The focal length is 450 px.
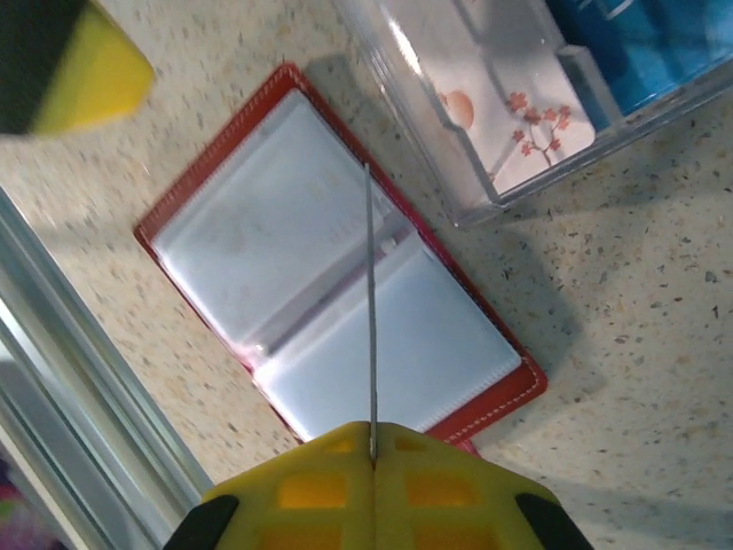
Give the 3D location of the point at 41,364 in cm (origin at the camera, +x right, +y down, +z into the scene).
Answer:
(-17.6, 4.6, 24.0)

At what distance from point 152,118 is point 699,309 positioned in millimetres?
226

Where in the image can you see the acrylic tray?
(475, 212)

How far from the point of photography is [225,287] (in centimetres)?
18.9

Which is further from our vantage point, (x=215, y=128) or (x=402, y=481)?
(x=215, y=128)

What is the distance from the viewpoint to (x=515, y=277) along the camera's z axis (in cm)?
16.5

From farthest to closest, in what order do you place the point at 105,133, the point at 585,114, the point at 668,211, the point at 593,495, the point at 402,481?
the point at 105,133 → the point at 593,495 → the point at 668,211 → the point at 585,114 → the point at 402,481

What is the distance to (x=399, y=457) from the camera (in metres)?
0.073

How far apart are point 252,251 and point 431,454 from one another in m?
0.129

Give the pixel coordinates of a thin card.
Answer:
(371, 287)

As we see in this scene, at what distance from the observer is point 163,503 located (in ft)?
0.765

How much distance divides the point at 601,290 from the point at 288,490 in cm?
13.3

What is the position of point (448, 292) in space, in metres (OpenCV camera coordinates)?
(0.029, 0.005, 0.163)

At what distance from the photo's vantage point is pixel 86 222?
215 millimetres

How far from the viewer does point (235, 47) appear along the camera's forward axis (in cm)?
17.9

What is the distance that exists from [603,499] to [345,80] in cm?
18.8

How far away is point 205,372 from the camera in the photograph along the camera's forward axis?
211mm

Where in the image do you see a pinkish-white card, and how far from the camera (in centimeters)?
(505, 115), 12.7 centimeters

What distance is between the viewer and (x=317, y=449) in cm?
7.7

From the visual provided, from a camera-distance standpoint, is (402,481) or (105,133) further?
(105,133)
